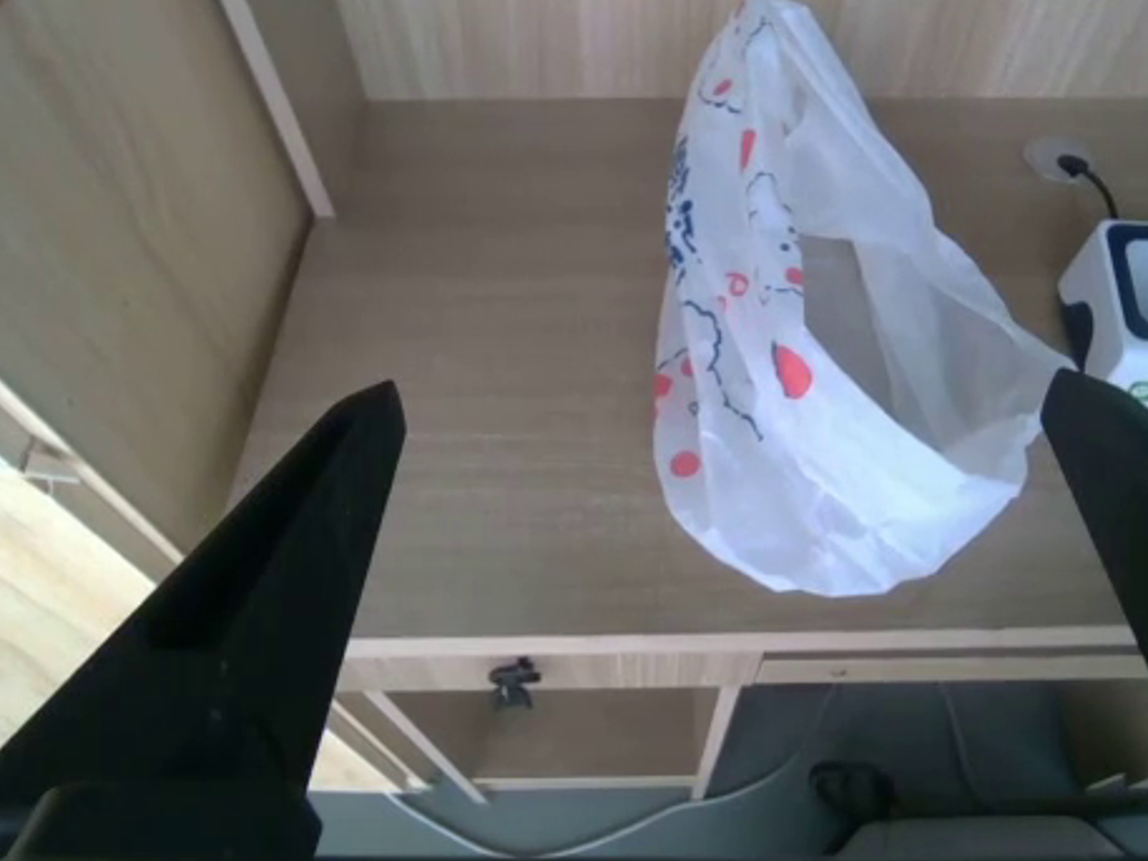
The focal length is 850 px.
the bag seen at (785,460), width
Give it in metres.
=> ~0.282 m
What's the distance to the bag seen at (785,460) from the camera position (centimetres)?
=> ~44.0 cm
